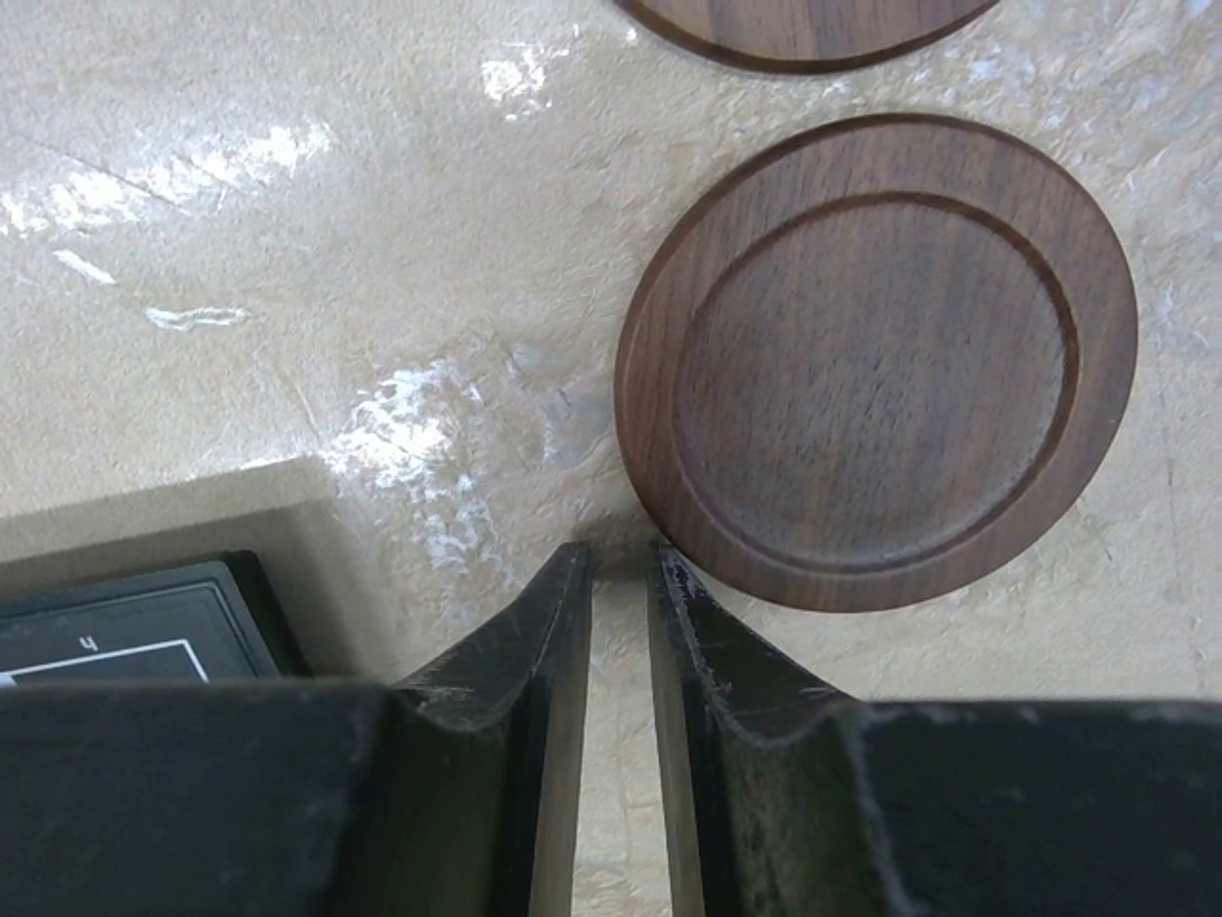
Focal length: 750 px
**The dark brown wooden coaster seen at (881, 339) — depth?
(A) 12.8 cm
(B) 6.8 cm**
A

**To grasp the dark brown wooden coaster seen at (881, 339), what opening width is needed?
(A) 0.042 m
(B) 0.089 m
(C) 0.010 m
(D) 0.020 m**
B

